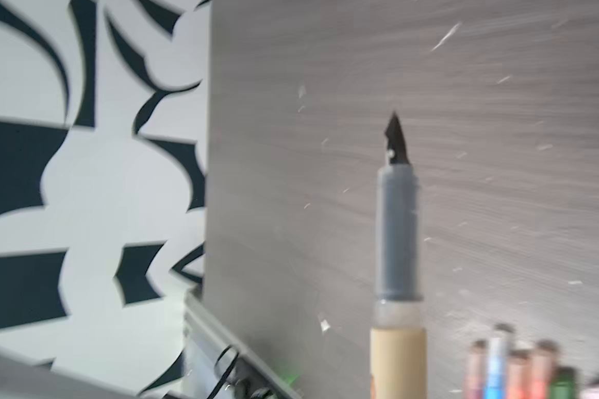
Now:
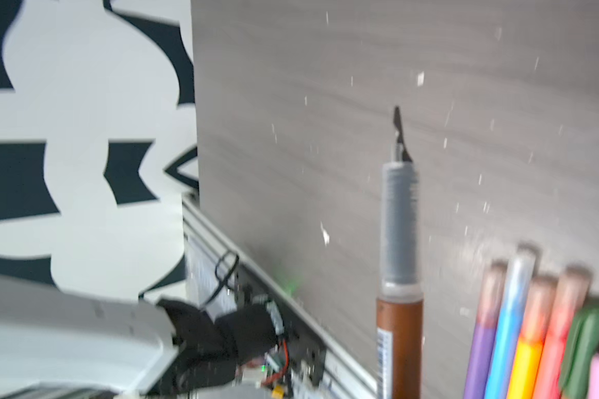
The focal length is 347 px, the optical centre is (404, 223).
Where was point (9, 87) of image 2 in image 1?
[41, 205]
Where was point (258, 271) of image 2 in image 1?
[258, 364]
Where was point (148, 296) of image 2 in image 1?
[146, 395]
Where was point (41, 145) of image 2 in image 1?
[62, 253]
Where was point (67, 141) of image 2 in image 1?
[86, 247]
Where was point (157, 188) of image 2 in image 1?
[163, 286]
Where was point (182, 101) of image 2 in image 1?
[192, 206]
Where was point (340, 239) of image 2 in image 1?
[339, 328]
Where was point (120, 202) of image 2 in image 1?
[126, 302]
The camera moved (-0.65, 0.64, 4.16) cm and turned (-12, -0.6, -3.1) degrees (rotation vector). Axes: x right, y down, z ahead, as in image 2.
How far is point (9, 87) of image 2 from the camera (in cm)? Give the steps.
Match in image 1: (41, 205)
Lens distortion: small, but non-square pixels can throw off triangulation
Estimated depth: about 43.4 cm
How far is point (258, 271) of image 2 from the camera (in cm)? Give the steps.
Match in image 1: (258, 364)
Lens distortion: small, but non-square pixels can throw off triangulation
Estimated depth: about 48.3 cm
